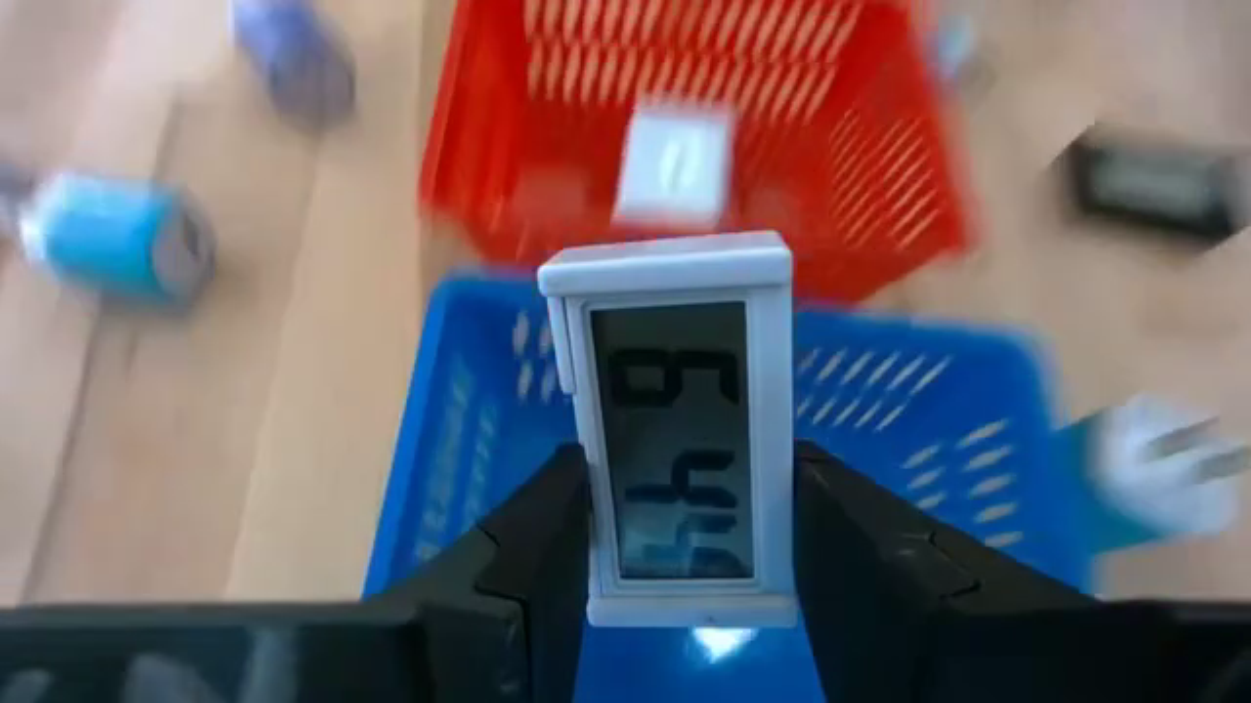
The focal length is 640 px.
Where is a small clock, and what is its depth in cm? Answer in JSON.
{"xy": [667, 305], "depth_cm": 9.1}
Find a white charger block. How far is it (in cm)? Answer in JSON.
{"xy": [679, 137], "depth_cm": 21.0}
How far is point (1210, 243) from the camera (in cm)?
25.2
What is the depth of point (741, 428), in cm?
9.5
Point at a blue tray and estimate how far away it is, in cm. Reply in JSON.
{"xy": [919, 393], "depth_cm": 18.0}
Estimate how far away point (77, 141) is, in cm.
22.6
